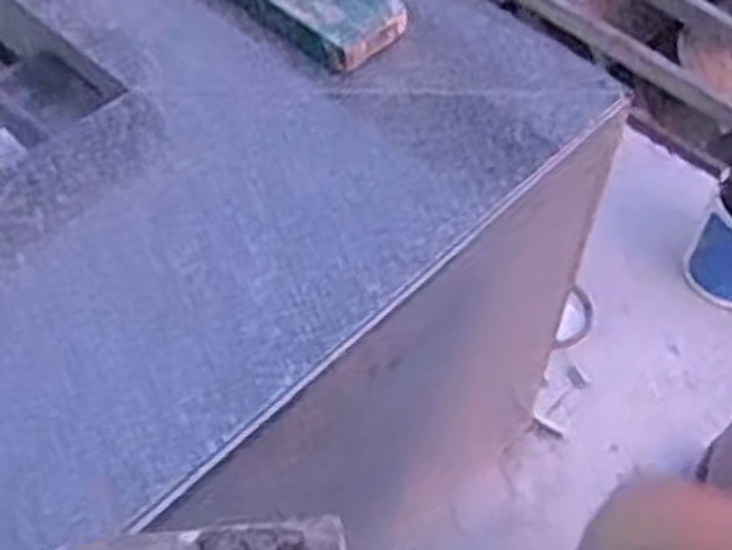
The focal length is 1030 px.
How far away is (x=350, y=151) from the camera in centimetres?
61.1

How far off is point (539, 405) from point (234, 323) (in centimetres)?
54.8

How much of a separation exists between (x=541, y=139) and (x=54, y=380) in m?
0.310

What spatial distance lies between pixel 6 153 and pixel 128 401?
20.5cm

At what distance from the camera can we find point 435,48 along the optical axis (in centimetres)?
66.9

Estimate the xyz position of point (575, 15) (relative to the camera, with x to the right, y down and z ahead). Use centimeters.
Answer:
(48.6, -60.4, 236.4)

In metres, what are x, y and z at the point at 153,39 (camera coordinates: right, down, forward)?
(-0.137, -0.151, 0.666)

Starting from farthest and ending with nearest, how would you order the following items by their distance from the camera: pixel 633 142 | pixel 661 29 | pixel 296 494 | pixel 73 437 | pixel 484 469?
1. pixel 661 29
2. pixel 633 142
3. pixel 484 469
4. pixel 296 494
5. pixel 73 437

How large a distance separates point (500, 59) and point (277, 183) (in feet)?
0.583

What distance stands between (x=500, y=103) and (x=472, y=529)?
44.2 cm

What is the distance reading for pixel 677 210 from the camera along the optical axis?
3.928 feet

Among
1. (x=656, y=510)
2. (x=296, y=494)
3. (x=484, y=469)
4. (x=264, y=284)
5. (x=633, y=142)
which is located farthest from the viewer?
(x=633, y=142)

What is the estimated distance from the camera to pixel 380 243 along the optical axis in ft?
1.855

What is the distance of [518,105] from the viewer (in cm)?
63.5

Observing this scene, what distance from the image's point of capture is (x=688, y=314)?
1.104 m

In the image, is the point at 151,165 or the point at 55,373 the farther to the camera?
the point at 151,165

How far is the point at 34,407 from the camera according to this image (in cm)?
49.6

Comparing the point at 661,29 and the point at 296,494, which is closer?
the point at 296,494

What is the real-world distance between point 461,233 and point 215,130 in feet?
0.535

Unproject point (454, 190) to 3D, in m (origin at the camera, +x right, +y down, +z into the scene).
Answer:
(0.051, -0.049, 0.591)

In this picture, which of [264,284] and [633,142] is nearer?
[264,284]

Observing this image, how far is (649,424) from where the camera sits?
1019 millimetres

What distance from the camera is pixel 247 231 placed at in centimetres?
56.7
